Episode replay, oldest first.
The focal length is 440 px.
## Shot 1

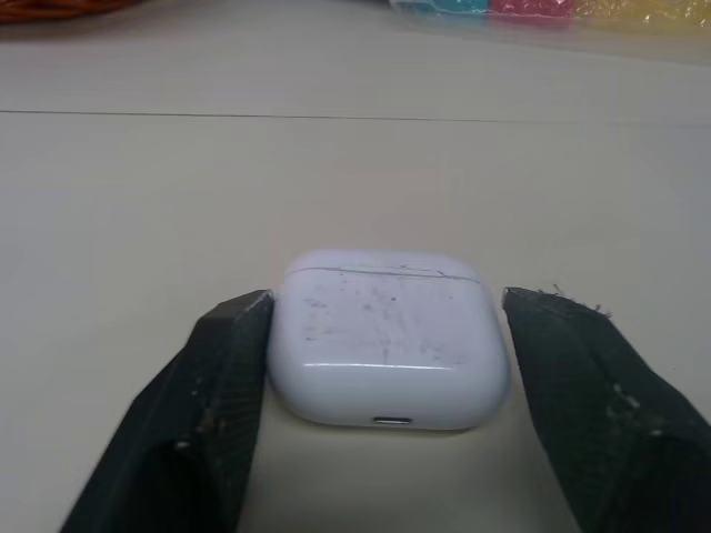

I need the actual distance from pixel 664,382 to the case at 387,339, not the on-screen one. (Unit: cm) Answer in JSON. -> {"estimate_cm": 4.7}
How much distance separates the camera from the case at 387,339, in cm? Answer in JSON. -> {"estimate_cm": 8.9}
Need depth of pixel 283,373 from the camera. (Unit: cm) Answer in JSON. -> {"estimate_cm": 8.6}
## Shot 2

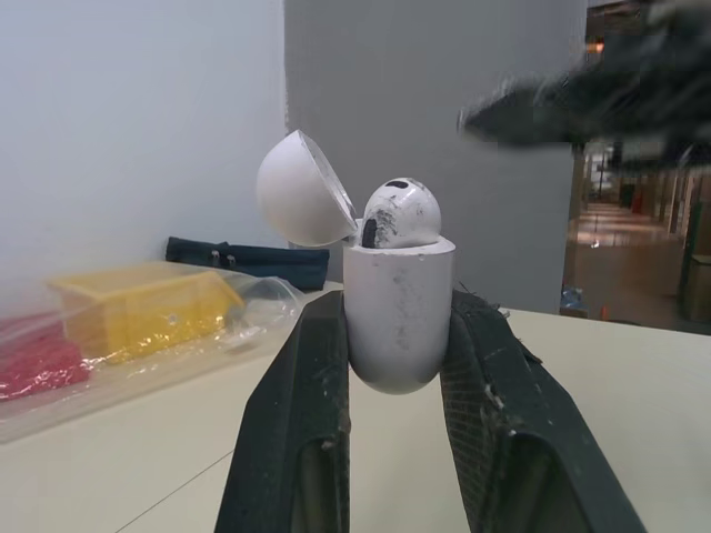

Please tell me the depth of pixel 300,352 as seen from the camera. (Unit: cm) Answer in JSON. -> {"estimate_cm": 7.3}
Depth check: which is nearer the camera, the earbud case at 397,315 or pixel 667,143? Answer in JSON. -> {"estimate": "earbud case at 397,315"}
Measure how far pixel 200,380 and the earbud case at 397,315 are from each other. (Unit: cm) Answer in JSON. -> {"estimate_cm": 37.5}
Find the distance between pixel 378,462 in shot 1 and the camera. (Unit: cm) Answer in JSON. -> {"estimate_cm": 8.4}
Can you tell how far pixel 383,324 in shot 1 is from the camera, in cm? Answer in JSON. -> {"estimate_cm": 9.2}
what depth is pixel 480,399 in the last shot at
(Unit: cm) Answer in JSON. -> {"estimate_cm": 6.5}
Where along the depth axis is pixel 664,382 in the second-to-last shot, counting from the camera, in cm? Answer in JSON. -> {"estimate_cm": 6.4}
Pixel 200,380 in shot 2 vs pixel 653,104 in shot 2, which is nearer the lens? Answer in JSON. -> {"estimate": "pixel 653,104 in shot 2"}
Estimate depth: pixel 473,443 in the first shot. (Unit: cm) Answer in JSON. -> {"estimate_cm": 8.8}
